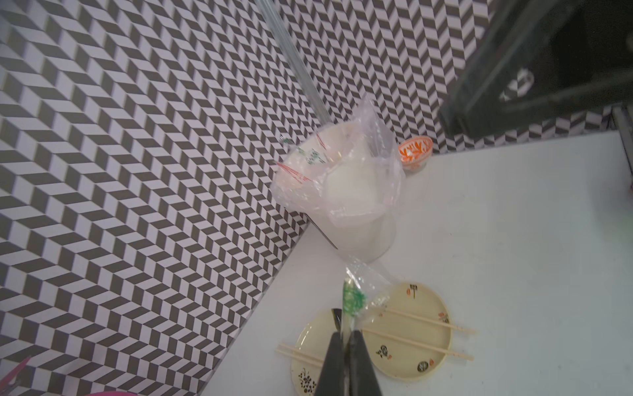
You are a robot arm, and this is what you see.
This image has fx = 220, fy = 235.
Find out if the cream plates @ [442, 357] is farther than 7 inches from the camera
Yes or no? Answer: Yes
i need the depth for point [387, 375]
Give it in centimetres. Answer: ~34.4 centimetres
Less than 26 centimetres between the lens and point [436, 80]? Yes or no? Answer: No
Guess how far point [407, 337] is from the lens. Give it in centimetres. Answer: ~36.7 centimetres
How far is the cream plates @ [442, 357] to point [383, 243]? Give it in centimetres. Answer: ~21.3 centimetres
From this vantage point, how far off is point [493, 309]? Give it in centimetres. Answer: ~33.6 centimetres
